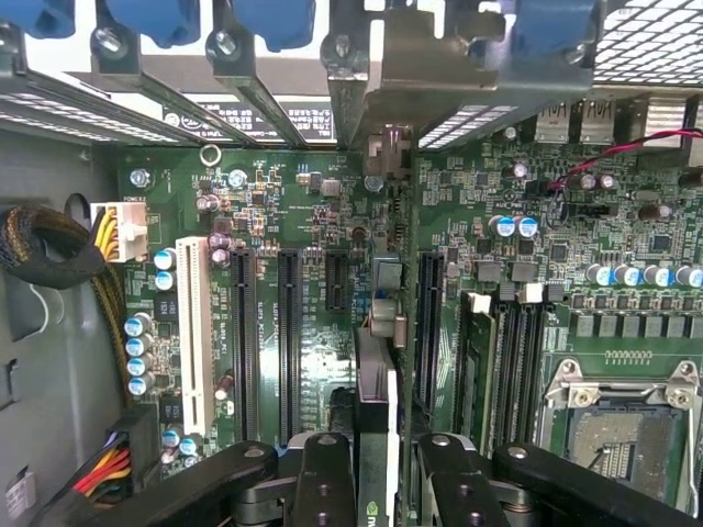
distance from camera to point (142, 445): 18.6 cm
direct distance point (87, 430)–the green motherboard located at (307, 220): 12.7 cm
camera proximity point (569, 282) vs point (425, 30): point (425, 30)
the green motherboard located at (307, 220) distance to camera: 18.8 cm
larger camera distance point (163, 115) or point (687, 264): point (687, 264)
